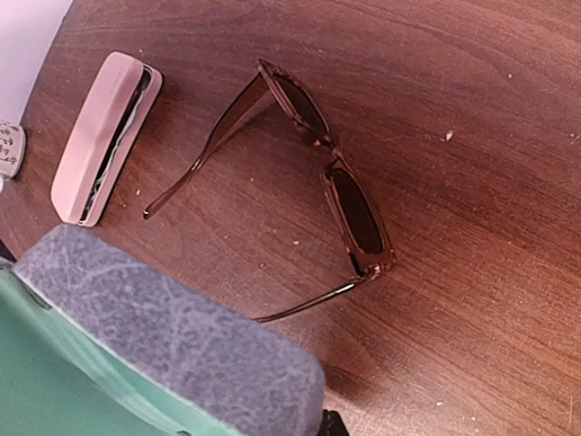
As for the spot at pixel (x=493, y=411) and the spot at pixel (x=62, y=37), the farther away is the spot at pixel (x=62, y=37).
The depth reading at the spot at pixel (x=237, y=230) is 0.26 m.
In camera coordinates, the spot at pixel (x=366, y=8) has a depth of 0.23 m.
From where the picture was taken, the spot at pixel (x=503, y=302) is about 0.18 m away.
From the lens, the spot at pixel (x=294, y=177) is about 0.24 m away.
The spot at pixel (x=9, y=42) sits 0.44 m from the camera.
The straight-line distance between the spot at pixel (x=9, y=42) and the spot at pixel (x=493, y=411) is 0.73 m.
